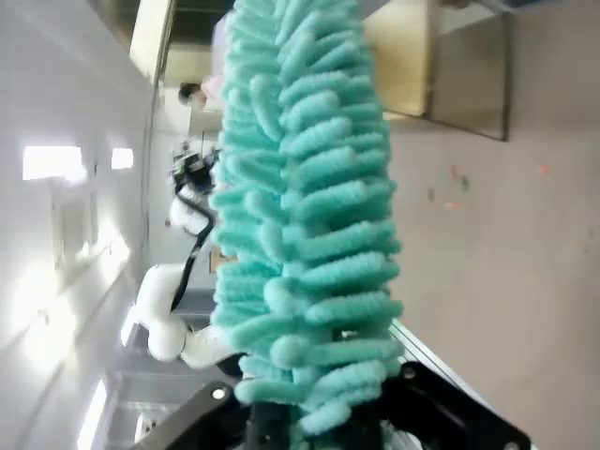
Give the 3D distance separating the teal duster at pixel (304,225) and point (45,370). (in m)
2.95 m
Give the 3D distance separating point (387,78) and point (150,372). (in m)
4.41 m
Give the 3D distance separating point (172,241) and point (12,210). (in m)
4.17 m
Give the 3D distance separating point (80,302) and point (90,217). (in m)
0.90 m
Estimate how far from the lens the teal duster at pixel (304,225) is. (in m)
0.11 m
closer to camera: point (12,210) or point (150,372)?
point (12,210)
